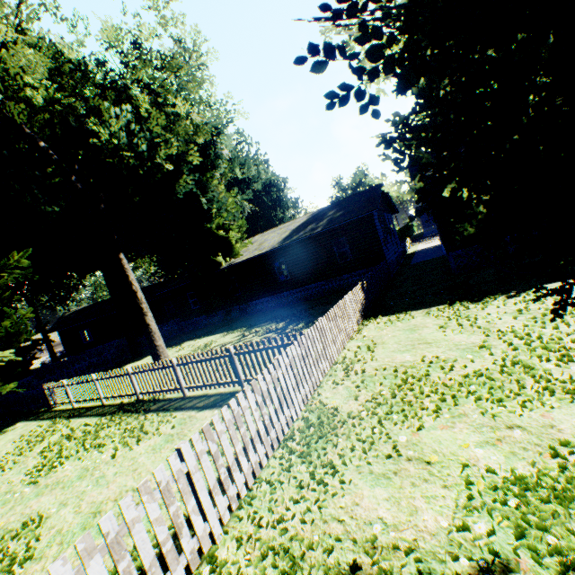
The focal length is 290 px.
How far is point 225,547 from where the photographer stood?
11.3ft

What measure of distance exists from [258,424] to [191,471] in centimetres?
137

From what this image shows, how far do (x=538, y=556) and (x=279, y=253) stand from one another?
20388 mm

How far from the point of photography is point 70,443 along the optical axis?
8562 mm

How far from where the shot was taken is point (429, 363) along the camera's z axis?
613cm

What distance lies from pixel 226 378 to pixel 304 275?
13790mm

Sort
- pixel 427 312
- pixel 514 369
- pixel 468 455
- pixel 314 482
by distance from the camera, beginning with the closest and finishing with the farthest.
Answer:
1. pixel 468 455
2. pixel 314 482
3. pixel 514 369
4. pixel 427 312

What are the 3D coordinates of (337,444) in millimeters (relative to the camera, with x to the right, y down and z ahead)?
(788, 2477, 4543)

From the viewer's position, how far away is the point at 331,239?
20.0 metres

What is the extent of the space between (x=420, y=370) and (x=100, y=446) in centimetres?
824

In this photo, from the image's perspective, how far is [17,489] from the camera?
6.83m

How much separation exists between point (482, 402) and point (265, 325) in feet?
44.4

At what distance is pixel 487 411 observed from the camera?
13.8 feet

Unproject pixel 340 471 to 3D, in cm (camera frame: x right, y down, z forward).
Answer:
(75, 257, 402)

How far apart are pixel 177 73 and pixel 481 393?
960 inches

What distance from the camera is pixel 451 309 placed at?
891 centimetres

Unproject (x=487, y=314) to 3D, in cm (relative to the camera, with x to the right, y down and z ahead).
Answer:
(534, 73, 768)

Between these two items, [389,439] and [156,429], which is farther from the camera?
[156,429]

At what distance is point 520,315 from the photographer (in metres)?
6.97

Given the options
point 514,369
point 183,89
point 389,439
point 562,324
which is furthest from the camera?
point 183,89

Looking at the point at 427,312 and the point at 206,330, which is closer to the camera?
the point at 427,312

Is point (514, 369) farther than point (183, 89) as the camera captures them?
No

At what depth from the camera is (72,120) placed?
2083cm
